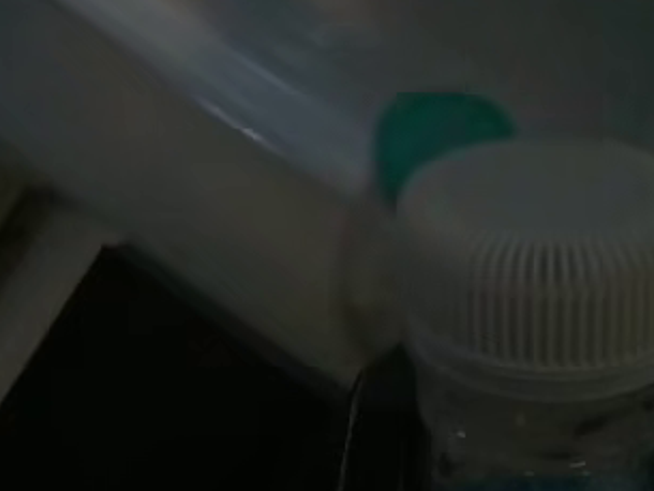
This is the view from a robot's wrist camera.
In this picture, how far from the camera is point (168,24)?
The camera is 0.355 m from point (168,24).
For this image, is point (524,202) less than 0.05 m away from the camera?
no
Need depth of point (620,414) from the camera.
Looks like 0.072 m.
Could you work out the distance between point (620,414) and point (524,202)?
Straight line: 0.020 m.
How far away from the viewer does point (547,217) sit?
I'd estimate 0.071 m.
